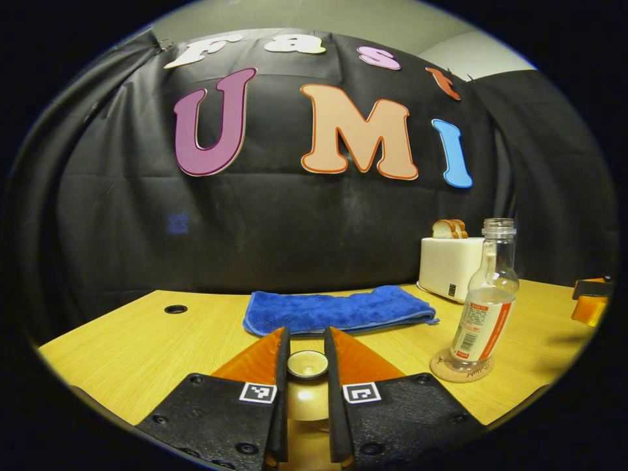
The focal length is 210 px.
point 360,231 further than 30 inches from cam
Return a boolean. false
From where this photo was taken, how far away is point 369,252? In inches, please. ~21.1 inches
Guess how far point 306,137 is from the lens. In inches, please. ~18.1 inches
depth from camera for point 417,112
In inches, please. ~20.5 inches
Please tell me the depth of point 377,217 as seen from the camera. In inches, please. ~20.6 inches
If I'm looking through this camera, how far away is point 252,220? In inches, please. ~19.0 inches
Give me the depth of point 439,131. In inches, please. ~21.2 inches
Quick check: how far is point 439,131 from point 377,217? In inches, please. ~17.4 inches
